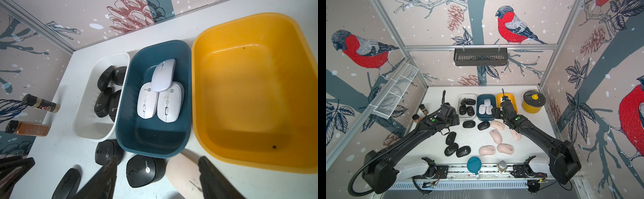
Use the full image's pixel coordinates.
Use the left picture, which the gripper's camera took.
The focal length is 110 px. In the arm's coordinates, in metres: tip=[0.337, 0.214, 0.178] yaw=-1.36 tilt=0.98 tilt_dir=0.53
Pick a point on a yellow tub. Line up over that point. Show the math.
Yellow tub: pixel (249, 96)
Going straight down, the gripper lands at: (190, 158)
Error right in the image ≈ 0.126 m
Error up in the image ≈ 0.105 m
Image right, in the arm's axes = (cos(yaw), sin(yaw)) = (cos(-1.36), sin(-1.36)) = (0.209, -0.978)
Image up, in the arm's axes = (-sin(yaw), cos(yaw)) = (0.978, 0.209)
Move = error right × image right + error up × image up = 0.126 × (0.209, -0.978) + 0.105 × (0.978, 0.209) = (0.129, -0.101) m
Goal = tip + move = (0.337, 0.214) + (0.129, -0.101) = (0.466, 0.113) m
Length of the move = √(0.129² + (-0.101)²) = 0.164 m
Lined up already (within 0.02 m)? 0.164 ≥ 0.02, so no
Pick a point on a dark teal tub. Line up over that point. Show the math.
Dark teal tub: pixel (151, 152)
Going straight down, the gripper lands at: (190, 158)
Error right in the image ≈ -0.065 m
Error up in the image ≈ 0.009 m
Image right, in the arm's axes = (cos(yaw), sin(yaw)) = (cos(-1.36), sin(-1.36)) = (0.209, -0.978)
Image up, in the arm's axes = (-sin(yaw), cos(yaw)) = (0.978, 0.209)
Move = error right × image right + error up × image up = -0.065 × (0.209, -0.978) + 0.009 × (0.978, 0.209) = (-0.005, 0.065) m
Goal = tip + move = (0.337, 0.214) + (-0.005, 0.065) = (0.332, 0.279) m
Length of the move = √((-0.005)² + 0.065²) = 0.065 m
Lined up already (within 0.02 m)? 0.065 ≥ 0.02, so no
